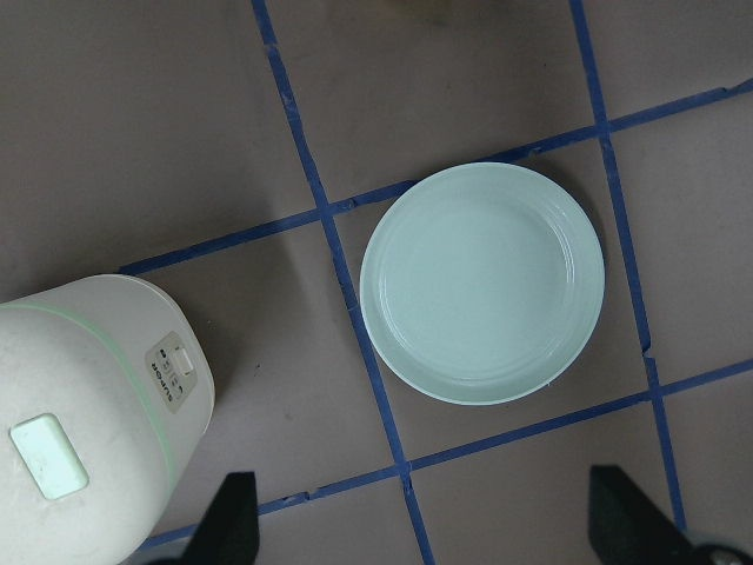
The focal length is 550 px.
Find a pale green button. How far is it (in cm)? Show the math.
Pixel: (42, 444)
Edges: (30, 420), (69, 494)
Apparent size = √((69 - 30)² + (494 - 420)²) = 84 px
True size ≈ 4.4 cm
Distance from the camera = focal length × true size / apparent size = 550 × 4.4 / 84 = 28.8 cm
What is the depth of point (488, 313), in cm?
46.4
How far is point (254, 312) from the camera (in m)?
0.463
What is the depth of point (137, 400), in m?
0.308
